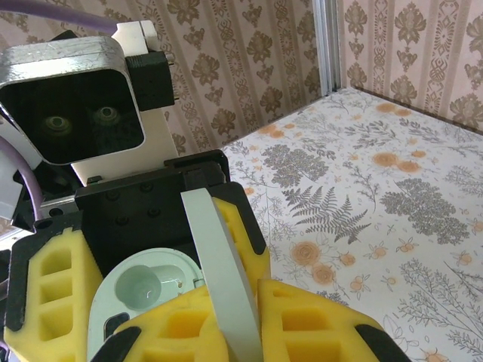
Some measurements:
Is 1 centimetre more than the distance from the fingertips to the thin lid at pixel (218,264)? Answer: No
